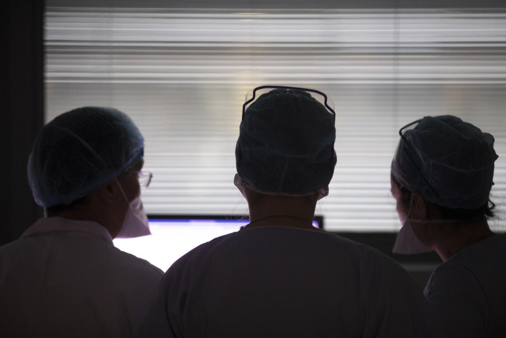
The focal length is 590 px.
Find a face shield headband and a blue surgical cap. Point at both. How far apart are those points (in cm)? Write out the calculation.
Face shield headband: pixel (288, 87), depth ≈ 103.7 cm
Blue surgical cap: pixel (81, 154), depth ≈ 110.4 cm
Difference across the image ≈ 39.7 cm
Depth difference = 110.4 - 103.7 = 6.7 cm
Distance = √(difference across the image² + depth difference²) = √(39.7² + 6.7²) = 40.3 cm
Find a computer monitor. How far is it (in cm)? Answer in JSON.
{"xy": [181, 235], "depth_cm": 139.6}
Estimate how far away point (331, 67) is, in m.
1.778
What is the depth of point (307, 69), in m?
1.776
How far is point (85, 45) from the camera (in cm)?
179.0
